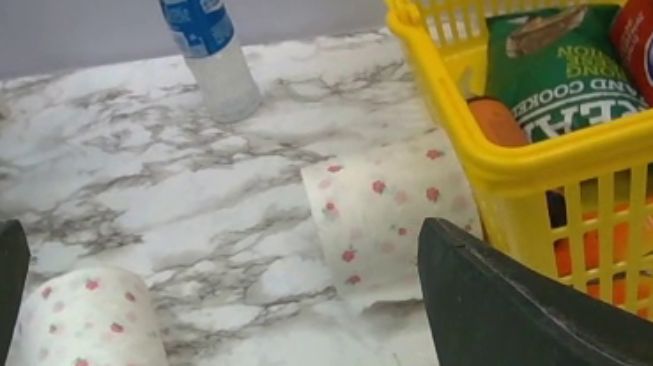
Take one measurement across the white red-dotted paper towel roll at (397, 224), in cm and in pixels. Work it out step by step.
Actual size: about 11.5 cm
Endpoints: (376, 150), (418, 298)
Size in the image = sqrt((418 - 376)^2 + (298 - 150)^2) = 154 px
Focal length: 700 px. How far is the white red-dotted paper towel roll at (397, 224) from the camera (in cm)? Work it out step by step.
Distance from the camera = focal length * actual size / size in the image = 700 * 11.5 / 154 = 52.3 cm
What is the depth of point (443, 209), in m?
0.50
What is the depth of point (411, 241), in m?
0.51
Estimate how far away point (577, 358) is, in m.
0.08
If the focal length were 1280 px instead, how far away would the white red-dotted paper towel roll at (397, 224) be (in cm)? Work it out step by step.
Distance from the camera = focal length * actual size / size in the image = 1280 * 11.5 / 154 = 95.6 cm
